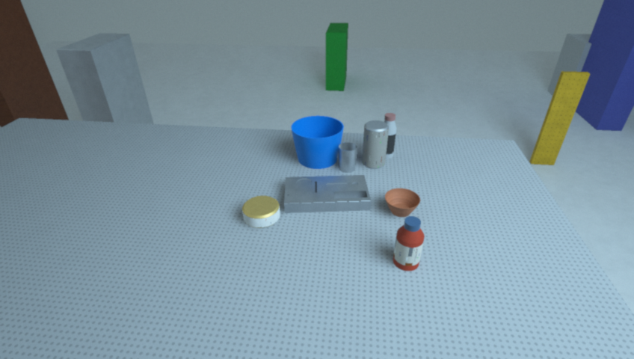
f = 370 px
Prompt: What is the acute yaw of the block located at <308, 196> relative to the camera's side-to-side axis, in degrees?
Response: 2 degrees.

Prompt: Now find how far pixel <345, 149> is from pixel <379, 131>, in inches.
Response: 4.5 in.

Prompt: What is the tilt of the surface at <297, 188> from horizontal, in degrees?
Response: 4 degrees.

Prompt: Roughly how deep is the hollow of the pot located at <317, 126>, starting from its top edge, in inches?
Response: 3.9 in.

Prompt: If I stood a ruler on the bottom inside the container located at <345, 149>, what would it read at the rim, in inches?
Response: 2.6 in.

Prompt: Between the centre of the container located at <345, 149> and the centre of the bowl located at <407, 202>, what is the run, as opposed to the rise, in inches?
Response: 9.0 in.

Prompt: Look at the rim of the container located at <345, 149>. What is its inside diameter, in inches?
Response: 1.9 in.

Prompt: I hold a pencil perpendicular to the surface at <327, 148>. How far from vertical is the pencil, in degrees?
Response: 81 degrees.

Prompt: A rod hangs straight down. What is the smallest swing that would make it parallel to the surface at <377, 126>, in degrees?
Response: 89 degrees.

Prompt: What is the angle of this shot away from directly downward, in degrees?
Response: 57 degrees.

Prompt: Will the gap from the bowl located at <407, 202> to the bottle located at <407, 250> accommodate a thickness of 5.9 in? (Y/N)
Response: N.

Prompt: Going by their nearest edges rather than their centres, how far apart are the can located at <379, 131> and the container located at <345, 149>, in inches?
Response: 0.9 in.

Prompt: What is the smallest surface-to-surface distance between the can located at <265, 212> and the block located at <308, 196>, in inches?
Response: 0.5 in.

